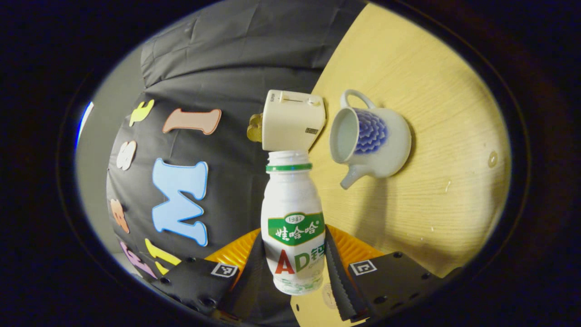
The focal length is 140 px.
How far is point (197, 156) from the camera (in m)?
0.511
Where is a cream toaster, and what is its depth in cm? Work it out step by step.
Pixel: (292, 121)
Opposite edges: (262, 120), (325, 124)
Span in the image = √((325 − 262)² + (124 − 120)²) = 63 px
Actual span ≈ 16.2 cm
Depth = focal length × actual span / span in the image = 140 × 16.2 / 63 = 36.0 cm
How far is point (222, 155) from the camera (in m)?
0.536
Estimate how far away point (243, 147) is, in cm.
56.4
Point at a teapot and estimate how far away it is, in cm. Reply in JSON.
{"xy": [376, 146], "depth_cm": 10.3}
